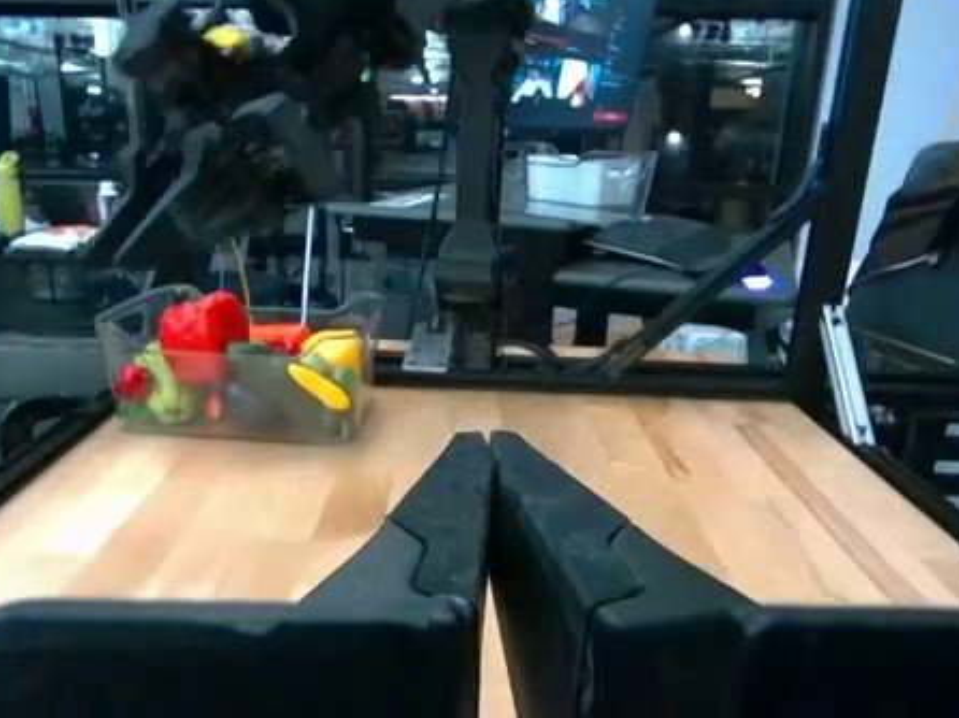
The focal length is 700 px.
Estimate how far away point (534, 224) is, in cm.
110.3
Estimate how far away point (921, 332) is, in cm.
112.8
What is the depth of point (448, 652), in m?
0.038
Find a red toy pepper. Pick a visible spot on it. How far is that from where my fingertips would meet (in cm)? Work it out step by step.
Where the fingertips would meet: pixel (492, 460), depth ~ 11.0 cm
Red toy pepper: pixel (203, 323), depth ~ 63.1 cm
Ahead = object depth - fingertip depth = 63.1 - 11.0 = 52.1 cm
Right of the fingertips ~ -21.4 cm
Down from the fingertips ~ -3.3 cm
Straight-line distance = sqrt(ahead**2 + right**2 + down**2) = sqrt(52.1**2 + (-21.4)**2 + (-3.3)**2) = 56.4 cm
